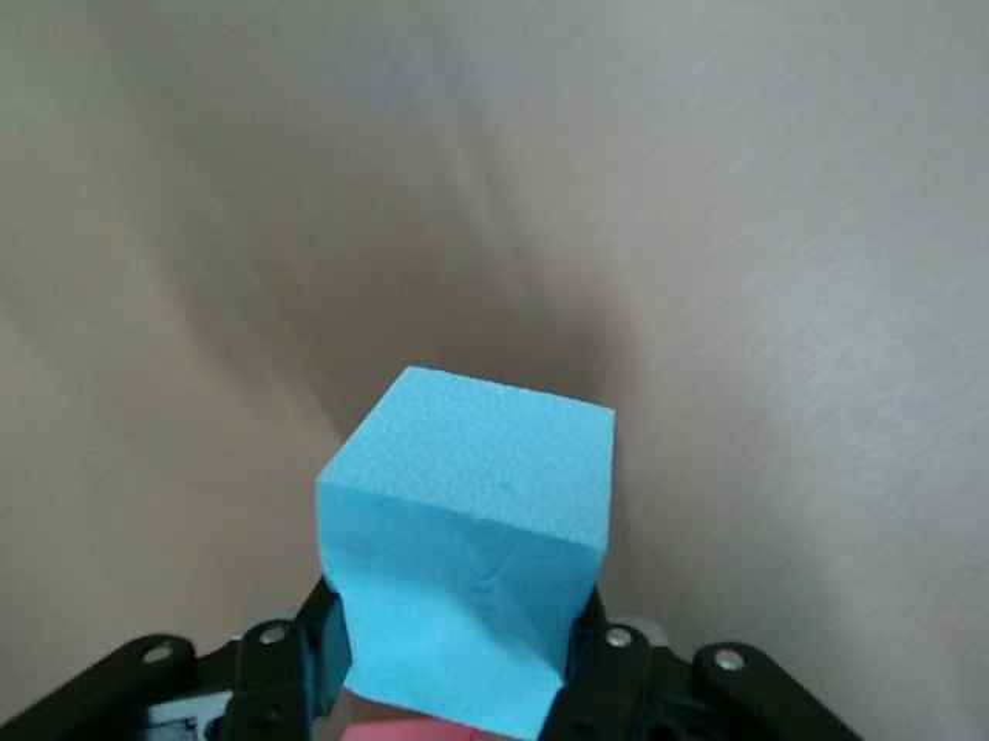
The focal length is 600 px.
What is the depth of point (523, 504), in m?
0.117
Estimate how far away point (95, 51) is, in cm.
18.6
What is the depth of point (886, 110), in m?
0.145
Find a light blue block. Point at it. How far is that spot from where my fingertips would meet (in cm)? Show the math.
Where the fingertips would meet: at (461, 603), depth ≈ 16.4 cm
Light blue block: at (461, 502), depth ≈ 11.5 cm
Forward = object depth - fingertip depth = 11.5 - 16.4 = -4.9 cm
Right of the fingertips ≈ 0.3 cm
Down from the fingertips ≈ -3.8 cm
Total distance = √(forward² + right² + down²) = √((-4.9)² + 0.3² + (-3.8)²) = 6.2 cm
